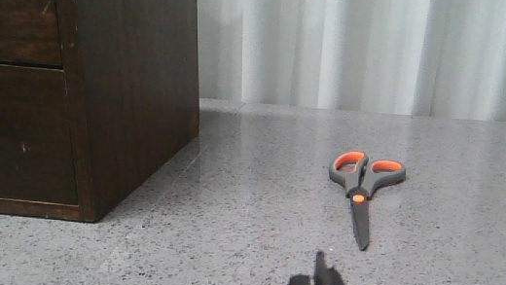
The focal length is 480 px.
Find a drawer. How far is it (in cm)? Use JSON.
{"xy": [35, 138], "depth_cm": 33.7}
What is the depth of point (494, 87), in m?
0.75
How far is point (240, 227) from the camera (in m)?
0.37
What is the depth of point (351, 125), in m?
0.69
